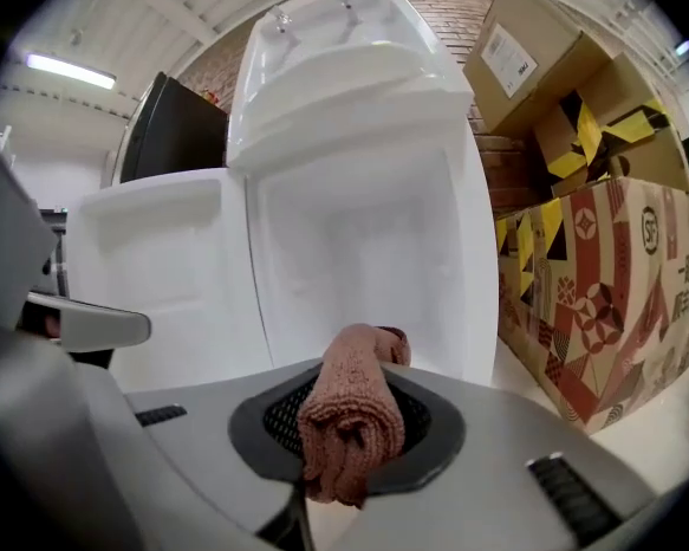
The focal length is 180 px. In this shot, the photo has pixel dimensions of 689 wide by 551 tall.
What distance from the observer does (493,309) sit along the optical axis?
6.19 inches

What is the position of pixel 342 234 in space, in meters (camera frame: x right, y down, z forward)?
(-0.005, -0.087, 0.371)

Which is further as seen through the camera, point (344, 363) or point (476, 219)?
point (476, 219)

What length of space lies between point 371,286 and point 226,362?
0.296 m

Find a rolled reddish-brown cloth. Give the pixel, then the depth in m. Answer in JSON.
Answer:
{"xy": [350, 419], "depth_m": 0.047}

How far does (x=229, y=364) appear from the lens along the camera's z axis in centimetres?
23.6

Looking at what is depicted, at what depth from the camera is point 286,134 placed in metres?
0.164

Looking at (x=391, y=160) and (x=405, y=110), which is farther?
(x=391, y=160)

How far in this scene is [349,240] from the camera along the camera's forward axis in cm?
37.0

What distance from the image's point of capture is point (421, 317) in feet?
1.129

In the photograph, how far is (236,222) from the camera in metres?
0.209

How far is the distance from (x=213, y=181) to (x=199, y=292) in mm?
157

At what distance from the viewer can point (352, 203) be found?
332 mm

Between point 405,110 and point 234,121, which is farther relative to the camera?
point 234,121

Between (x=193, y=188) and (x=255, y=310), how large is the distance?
0.630ft

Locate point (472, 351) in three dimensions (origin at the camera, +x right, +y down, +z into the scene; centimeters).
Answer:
(14.5, 8.9, 17.0)

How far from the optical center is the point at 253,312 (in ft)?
0.725

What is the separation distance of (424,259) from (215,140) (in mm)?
955
